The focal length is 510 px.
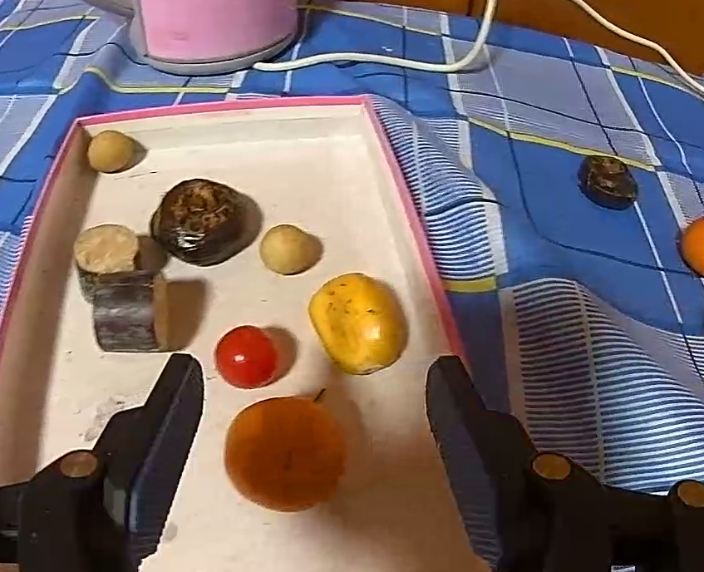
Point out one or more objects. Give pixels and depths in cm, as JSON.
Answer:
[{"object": "pink-rimmed white rectangular tray", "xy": [352, 201], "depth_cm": 28.6}, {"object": "large orange fruit", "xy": [287, 453], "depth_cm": 16.0}]

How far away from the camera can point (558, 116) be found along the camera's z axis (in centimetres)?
37.8

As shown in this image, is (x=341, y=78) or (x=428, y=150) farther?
(x=341, y=78)

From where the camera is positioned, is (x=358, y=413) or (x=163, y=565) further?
(x=358, y=413)

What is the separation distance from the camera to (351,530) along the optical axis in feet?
0.584

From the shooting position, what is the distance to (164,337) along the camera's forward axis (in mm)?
205

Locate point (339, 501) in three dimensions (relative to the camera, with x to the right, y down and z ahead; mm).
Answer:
(-4, 83, 185)

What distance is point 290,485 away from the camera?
0.158m

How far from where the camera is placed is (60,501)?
6.6 cm

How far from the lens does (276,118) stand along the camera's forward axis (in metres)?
0.303

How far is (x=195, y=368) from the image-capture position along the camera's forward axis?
0.110 meters

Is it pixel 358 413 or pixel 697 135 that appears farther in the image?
pixel 697 135

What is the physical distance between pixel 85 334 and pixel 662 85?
562mm

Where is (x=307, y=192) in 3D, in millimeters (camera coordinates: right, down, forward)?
(-26, -53, 288)

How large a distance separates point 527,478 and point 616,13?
584 millimetres

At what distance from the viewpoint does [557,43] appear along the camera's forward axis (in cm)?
46.0

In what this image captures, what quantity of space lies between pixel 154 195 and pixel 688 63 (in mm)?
625

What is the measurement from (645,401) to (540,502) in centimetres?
15.8
